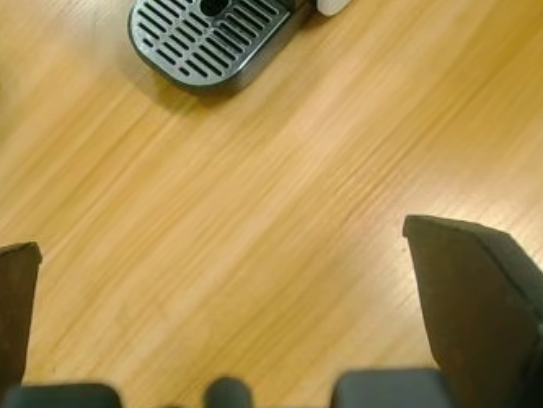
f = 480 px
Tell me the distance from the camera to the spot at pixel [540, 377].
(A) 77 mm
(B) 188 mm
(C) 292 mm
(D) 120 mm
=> (A) 77 mm
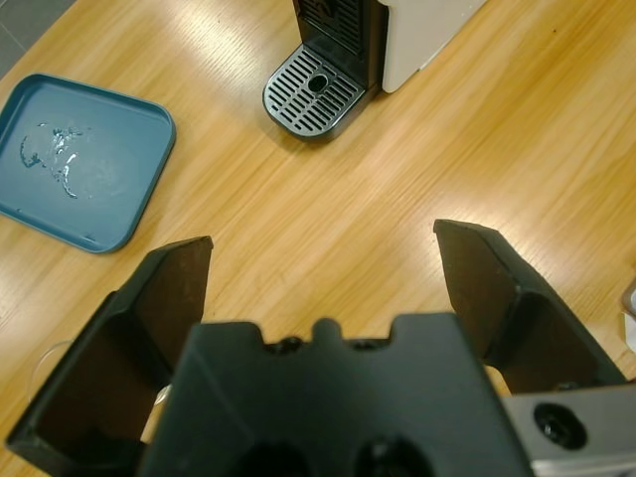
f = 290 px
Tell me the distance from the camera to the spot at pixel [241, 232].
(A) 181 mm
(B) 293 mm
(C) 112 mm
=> (B) 293 mm
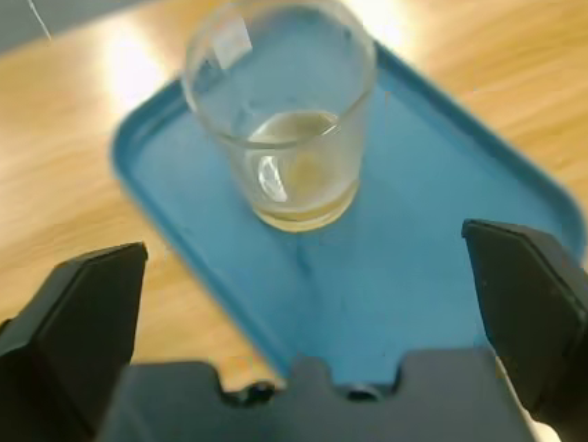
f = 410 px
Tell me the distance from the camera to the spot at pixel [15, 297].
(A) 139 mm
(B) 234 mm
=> (B) 234 mm
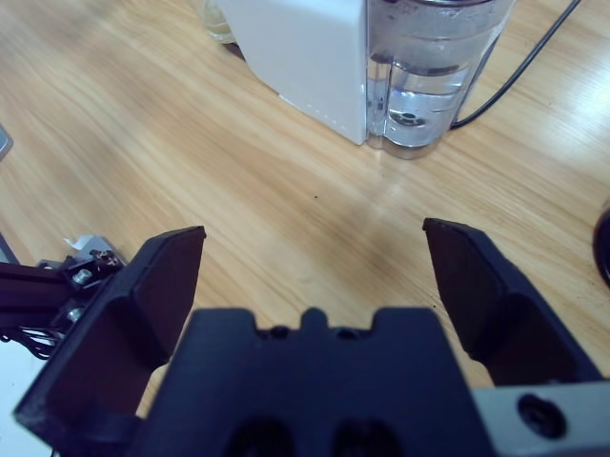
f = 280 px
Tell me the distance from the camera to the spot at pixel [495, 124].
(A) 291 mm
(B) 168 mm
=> (A) 291 mm
